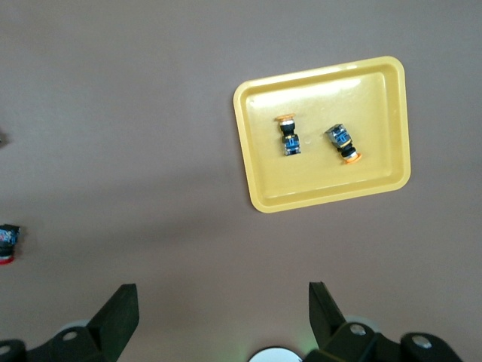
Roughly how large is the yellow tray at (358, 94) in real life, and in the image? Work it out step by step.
True size ≈ 33.0 cm
Edges: (241, 150), (407, 120)
Size in the image = √((407 − 241)² + (150 − 120)²) = 169 px
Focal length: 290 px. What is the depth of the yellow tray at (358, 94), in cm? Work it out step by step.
Distance from the camera = focal length × true size / size in the image = 290 × 33.0 / 169 = 56.6 cm
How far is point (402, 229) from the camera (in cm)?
64.2
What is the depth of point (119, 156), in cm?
59.3
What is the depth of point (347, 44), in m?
0.561
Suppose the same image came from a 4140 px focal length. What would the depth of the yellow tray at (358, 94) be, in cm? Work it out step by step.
Distance from the camera = focal length × true size / size in the image = 4140 × 33.0 / 169 = 808.4 cm
